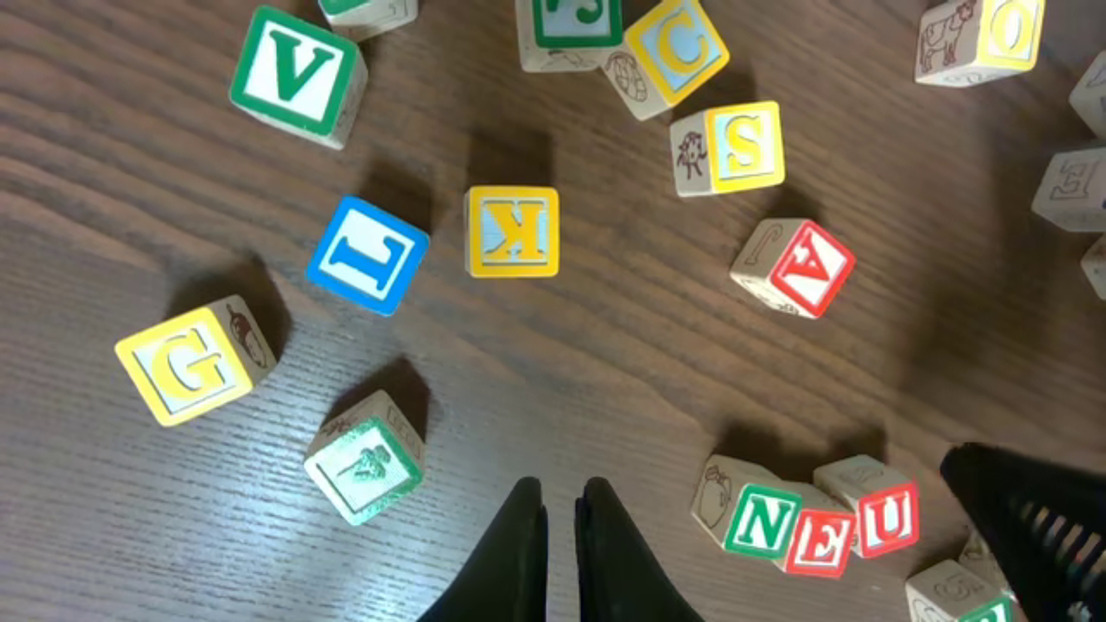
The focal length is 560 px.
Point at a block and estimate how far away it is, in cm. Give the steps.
Position in the image: (197, 360)
Edge pixels: (178, 316), (218, 404)
Span in the image = √((218 - 178)² + (404 - 316)²) = 97 px
Physical span ≈ 3.0 cm
Distance = focal length × physical span / span in the image = 560 × 3.0 / 97 = 17.3 cm
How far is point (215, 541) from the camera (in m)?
0.21
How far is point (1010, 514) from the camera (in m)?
0.21
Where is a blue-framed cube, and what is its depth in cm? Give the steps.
Position in the image: (370, 251)
Edge pixels: (325, 235), (411, 278)
Span in the image = √((411 - 325)² + (278 - 235)²) = 96 px
Physical span ≈ 3.0 cm
Distance = focal length × physical span / span in the image = 560 × 3.0 / 96 = 17.5 cm
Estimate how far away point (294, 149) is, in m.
0.20
